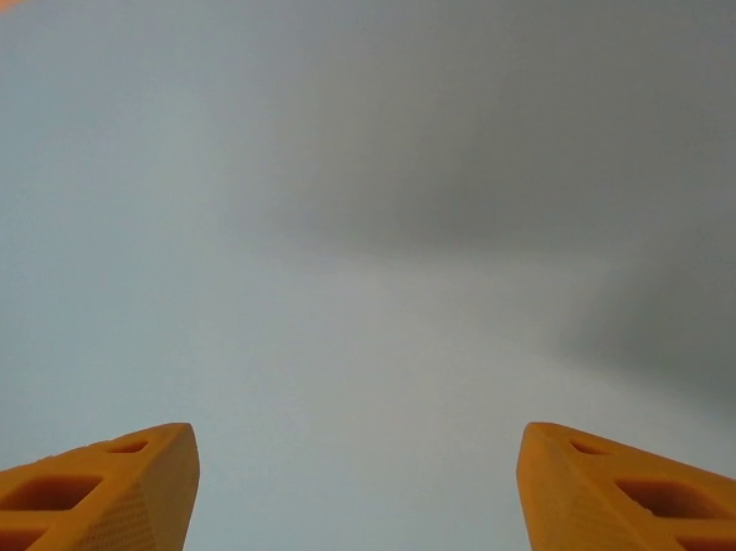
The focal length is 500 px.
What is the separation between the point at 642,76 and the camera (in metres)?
0.10

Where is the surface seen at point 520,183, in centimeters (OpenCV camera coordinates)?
(3.4, -2.0, 11.0)

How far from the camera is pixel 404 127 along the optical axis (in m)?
0.12

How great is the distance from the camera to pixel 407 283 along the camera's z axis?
0.13m

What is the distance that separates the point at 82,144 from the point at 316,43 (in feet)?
0.35

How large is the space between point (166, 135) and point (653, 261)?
0.14 m

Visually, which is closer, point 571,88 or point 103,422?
point 571,88

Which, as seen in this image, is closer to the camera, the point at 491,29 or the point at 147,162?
the point at 491,29

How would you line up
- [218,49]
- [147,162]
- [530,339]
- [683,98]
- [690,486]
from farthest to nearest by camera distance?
[147,162] → [218,49] → [530,339] → [683,98] → [690,486]

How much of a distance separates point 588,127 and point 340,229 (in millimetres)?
65

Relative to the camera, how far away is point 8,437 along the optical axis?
261 millimetres

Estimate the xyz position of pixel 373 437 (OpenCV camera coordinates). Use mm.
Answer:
(1, 47, 145)

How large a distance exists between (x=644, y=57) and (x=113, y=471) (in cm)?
11.6

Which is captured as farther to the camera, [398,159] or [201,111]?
[201,111]

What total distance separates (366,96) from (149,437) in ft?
0.29

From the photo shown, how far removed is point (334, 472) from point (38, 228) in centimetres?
16.0

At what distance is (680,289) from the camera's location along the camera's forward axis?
0.10 m

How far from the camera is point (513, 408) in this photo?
12.2 cm

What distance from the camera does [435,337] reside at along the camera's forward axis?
0.420 ft

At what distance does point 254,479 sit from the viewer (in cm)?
17.3

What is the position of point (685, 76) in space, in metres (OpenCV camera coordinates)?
(0.059, -0.037, 0.092)

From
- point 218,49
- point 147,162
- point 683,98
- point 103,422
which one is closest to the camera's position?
point 683,98

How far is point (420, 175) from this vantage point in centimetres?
12.0
